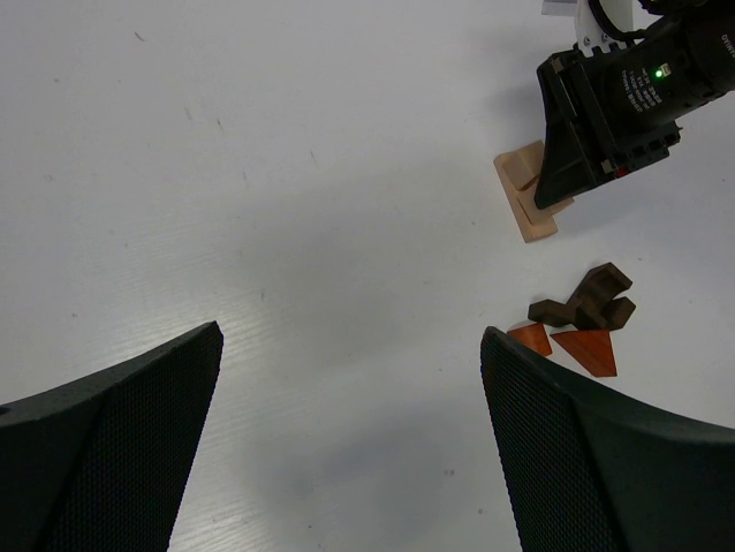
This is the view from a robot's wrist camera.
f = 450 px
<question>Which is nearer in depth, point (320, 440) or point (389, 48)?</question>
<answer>Point (320, 440).</answer>
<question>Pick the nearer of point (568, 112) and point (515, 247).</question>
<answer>Point (568, 112).</answer>
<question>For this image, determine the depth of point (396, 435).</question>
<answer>36.8 centimeters.</answer>
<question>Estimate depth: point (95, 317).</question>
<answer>34.2 centimeters.</answer>
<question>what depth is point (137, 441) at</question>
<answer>9.6 centimeters.</answer>
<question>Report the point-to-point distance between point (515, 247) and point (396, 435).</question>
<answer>20.7 centimeters.</answer>
